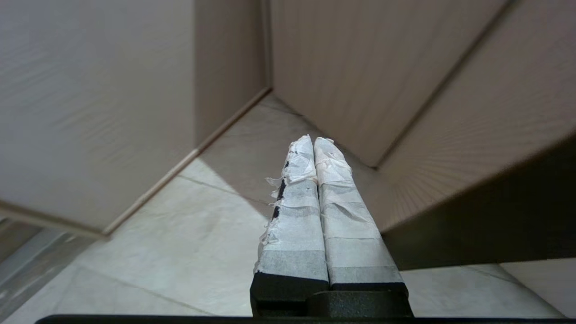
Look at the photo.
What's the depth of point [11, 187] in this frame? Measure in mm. About 515 mm.
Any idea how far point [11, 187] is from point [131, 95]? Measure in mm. About 264 mm.
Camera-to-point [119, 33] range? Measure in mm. About 476 mm.
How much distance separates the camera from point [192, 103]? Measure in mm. About 747 mm.
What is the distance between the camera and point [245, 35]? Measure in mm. About 726 mm.
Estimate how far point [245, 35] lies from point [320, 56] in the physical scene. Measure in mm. About 211 mm.
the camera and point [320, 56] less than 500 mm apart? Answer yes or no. No.
